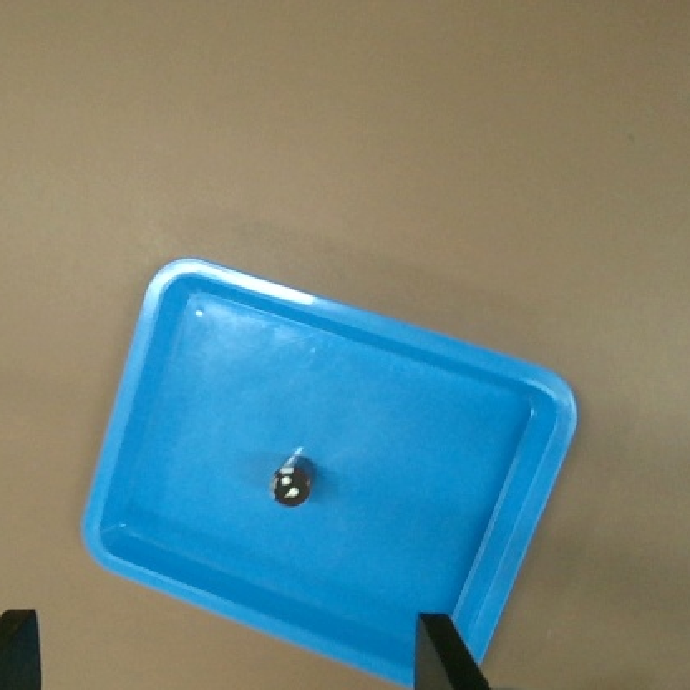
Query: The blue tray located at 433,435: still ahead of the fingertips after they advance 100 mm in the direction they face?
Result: yep
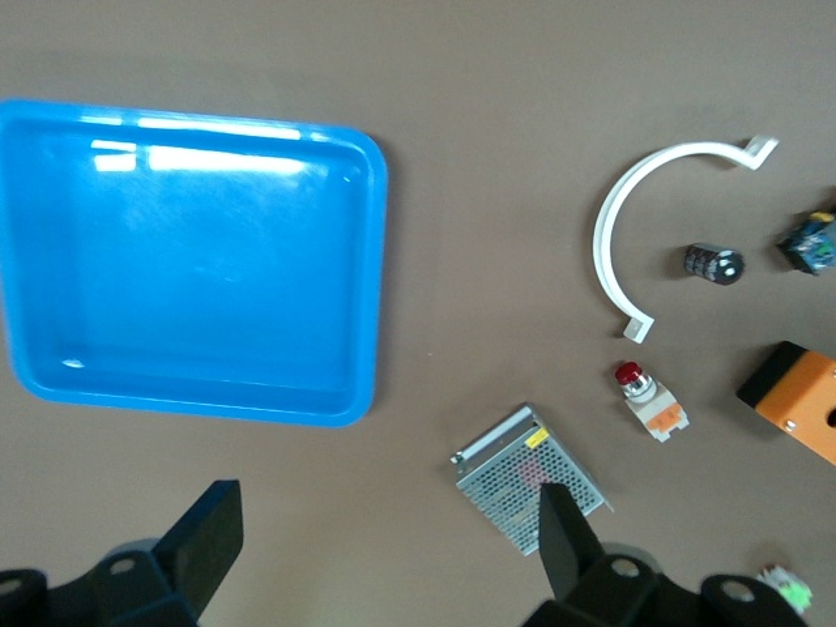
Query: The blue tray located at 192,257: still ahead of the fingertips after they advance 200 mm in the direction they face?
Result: yep
